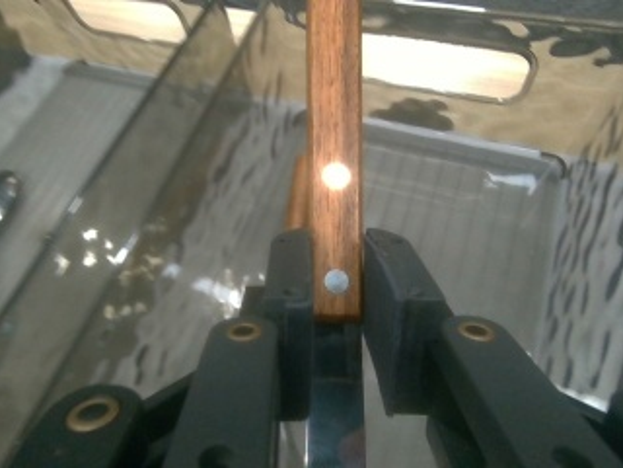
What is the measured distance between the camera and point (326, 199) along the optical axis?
0.294 feet

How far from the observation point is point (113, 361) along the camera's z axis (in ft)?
0.477

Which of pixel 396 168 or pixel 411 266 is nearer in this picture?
pixel 411 266

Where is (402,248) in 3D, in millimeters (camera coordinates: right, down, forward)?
(19, 3, 88)

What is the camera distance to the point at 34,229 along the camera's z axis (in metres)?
0.240

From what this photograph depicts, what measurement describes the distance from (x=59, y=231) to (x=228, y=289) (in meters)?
0.083

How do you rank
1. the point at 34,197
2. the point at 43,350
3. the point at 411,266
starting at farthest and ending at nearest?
the point at 34,197, the point at 43,350, the point at 411,266

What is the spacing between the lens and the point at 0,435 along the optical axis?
145mm

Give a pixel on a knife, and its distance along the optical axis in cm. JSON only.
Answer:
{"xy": [335, 147], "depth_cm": 9.1}

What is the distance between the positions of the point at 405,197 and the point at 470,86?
0.061 metres

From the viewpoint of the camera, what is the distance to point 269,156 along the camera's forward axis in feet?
0.760

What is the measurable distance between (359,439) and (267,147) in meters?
0.172

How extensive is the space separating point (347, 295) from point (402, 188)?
0.487 ft

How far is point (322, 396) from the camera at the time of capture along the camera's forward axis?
81 mm

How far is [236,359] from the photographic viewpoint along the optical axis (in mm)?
61

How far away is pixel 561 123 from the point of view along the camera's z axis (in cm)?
20.6

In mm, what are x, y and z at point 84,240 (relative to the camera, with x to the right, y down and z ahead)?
(-86, 3, 158)

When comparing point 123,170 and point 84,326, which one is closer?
point 84,326
